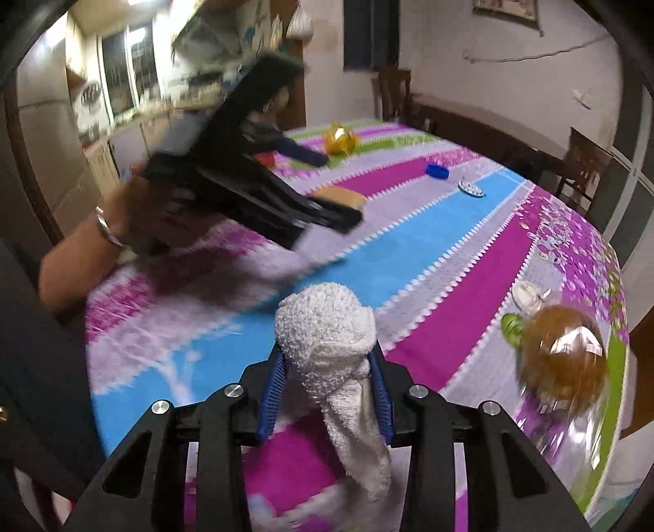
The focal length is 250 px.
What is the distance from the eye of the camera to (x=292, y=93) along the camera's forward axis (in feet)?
4.204

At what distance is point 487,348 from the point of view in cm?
15.3

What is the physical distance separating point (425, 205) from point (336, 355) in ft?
0.829

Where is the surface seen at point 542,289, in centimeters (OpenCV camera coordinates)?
(22.3, 0.9, 18.9)

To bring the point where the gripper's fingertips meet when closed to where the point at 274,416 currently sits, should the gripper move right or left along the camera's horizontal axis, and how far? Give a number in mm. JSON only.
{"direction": "left", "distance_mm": 19}

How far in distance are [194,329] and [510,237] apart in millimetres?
346

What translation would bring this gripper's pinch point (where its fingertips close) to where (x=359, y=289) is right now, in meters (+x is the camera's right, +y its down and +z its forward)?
(0.024, -0.030, 0.064)

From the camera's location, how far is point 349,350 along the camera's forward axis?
0.094m

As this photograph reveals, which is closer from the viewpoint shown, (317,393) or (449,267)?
(317,393)

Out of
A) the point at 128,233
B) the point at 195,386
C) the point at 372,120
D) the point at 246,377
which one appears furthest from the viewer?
the point at 372,120

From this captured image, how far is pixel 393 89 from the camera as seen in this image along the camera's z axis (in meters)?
1.551

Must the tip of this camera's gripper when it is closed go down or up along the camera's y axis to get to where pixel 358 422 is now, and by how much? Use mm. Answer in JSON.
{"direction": "down", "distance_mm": 22}

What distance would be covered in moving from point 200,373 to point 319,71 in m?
1.821

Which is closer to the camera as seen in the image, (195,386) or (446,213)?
(195,386)

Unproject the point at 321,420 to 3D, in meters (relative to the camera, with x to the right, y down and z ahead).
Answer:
(-0.003, 0.080, 0.128)

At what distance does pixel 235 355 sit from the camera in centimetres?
15.5

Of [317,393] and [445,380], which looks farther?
[445,380]

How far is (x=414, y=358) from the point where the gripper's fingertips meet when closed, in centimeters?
6.3

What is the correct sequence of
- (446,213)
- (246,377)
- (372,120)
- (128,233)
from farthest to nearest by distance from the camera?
(372,120)
(446,213)
(128,233)
(246,377)

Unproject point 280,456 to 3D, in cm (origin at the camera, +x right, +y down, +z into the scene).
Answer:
(-2.6, 9.7, 11.2)

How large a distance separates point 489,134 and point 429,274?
106.5cm

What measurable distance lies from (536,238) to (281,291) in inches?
12.94

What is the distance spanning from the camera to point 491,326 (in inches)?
6.51

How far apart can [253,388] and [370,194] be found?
27.3 cm

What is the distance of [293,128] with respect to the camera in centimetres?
148.4

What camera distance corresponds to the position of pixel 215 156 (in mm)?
135

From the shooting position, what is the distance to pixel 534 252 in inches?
8.95
